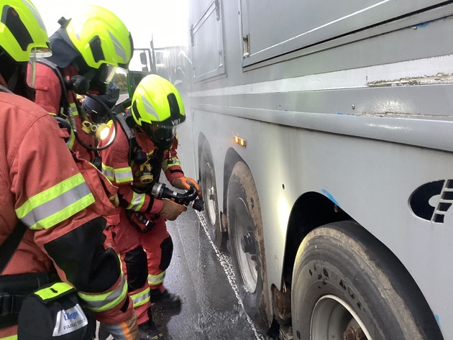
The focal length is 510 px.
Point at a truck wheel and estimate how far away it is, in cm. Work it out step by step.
Position in the image: (248, 245)
Opposite edges: (236, 163), (262, 331)
Span in pixels = sqrt((262 - 236)^2 + (331 - 163)^2) = 170 px
Real span: about 84.7 cm
Distance = focal length * real span / span in pixels = 510 * 84.7 / 170 = 254.1 cm
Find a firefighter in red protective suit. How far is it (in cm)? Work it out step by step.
Position in the image: (82, 69)
Opposite edges: (67, 145), (98, 6)
Span in pixels = sqrt((98 - 67)^2 + (145 - 6)^2) = 142 px
Real span: about 66.9 cm
Distance = focal length * real span / span in pixels = 510 * 66.9 / 142 = 240.3 cm
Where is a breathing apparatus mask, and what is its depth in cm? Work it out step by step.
Position in the image: (159, 134)
Opposite edges: (142, 124), (172, 141)
Span in pixels = sqrt((172 - 142)^2 + (141 - 124)^2) = 34 px
Real span: about 18.2 cm
Distance = focal length * real span / span in pixels = 510 * 18.2 / 34 = 273.0 cm
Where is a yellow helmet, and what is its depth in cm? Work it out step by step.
Position in the image: (157, 109)
Opposite edges: (149, 75), (167, 148)
Span in pixels = sqrt((167 - 149)^2 + (148 - 75)^2) = 75 px
Real span: about 38.8 cm
Distance = focal length * real span / span in pixels = 510 * 38.8 / 75 = 263.8 cm
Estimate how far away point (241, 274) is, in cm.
276.0
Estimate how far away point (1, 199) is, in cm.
153.1
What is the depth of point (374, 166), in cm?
151.2
